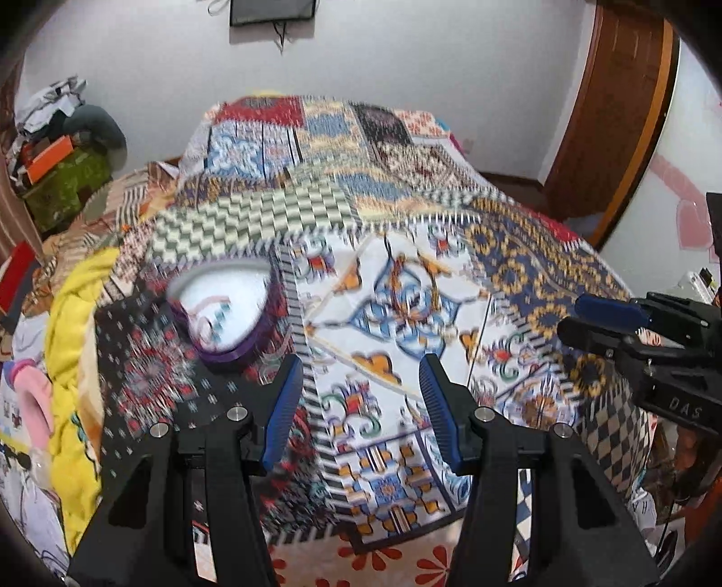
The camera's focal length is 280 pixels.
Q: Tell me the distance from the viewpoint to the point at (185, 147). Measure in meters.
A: 1.167 m
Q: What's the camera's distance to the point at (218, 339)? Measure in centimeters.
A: 18.4 cm
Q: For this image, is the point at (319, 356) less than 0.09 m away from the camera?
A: no
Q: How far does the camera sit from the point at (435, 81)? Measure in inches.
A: 47.8 in
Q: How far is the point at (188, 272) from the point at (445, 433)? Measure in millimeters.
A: 240 mm
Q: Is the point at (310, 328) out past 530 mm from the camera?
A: no
